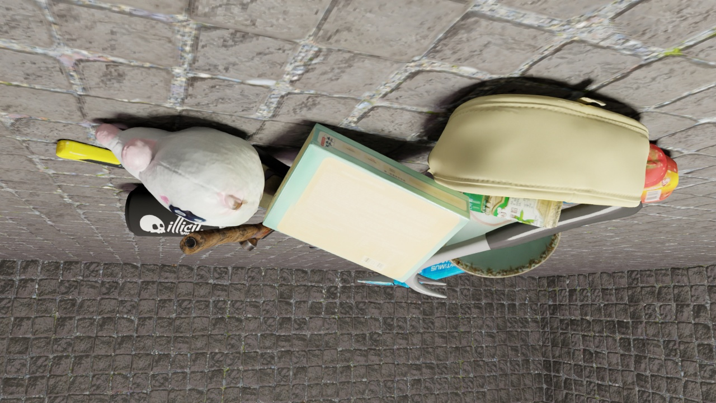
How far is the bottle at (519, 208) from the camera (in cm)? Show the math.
Endpoints: (469, 205), (560, 214)
Actual size ~ 10.5 cm
Size in pixels = sqrt((560 - 469)**2 + (214 - 205)**2) = 91 px
Focal length ~ 510 px
Distance = focal length * actual size / size in pixels = 510 * 10.5 / 91 = 58.8 cm
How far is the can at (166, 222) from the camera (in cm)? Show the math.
Endpoints: (137, 185), (214, 228)
Actual size ~ 14.1 cm
Size in pixels = sqrt((214 - 137)**2 + (228 - 185)**2) = 88 px
Distance = focal length * actual size / size in pixels = 510 * 14.1 / 88 = 81.7 cm
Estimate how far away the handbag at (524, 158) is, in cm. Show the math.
Endpoints: (437, 140), (647, 158)
Actual size ~ 21.0 cm
Size in pixels = sqrt((647 - 437)**2 + (158 - 140)**2) = 211 px
Distance = focal length * actual size / size in pixels = 510 * 21.0 / 211 = 50.8 cm
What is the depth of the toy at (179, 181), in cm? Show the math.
Endpoints: (99, 143), (255, 148)
Actual size ~ 16.6 cm
Size in pixels = sqrt((255 - 99)**2 + (148 - 143)**2) = 156 px
Distance = focal length * actual size / size in pixels = 510 * 16.6 / 156 = 54.3 cm
